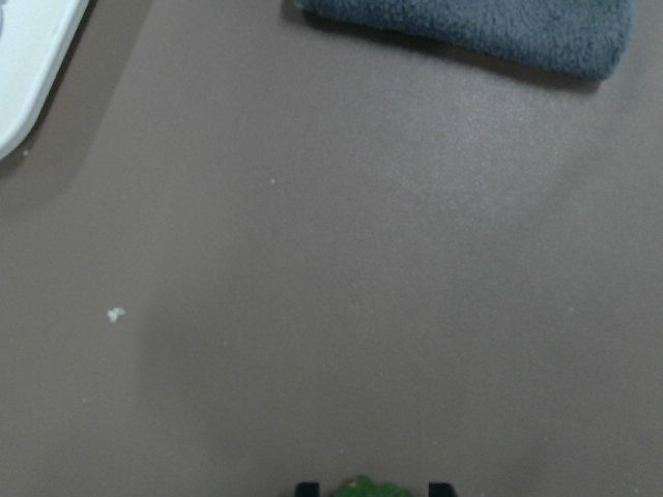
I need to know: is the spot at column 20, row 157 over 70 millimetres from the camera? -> Yes.
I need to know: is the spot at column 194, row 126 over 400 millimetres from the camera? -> No.
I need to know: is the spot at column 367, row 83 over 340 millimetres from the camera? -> No.
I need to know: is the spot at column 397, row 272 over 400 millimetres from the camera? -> No.
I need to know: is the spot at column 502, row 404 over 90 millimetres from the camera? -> Yes.
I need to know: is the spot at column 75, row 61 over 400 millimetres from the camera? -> No.
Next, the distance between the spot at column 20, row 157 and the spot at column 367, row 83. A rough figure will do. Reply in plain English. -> The actual distance between the spot at column 20, row 157 and the spot at column 367, row 83 is close to 132 millimetres.
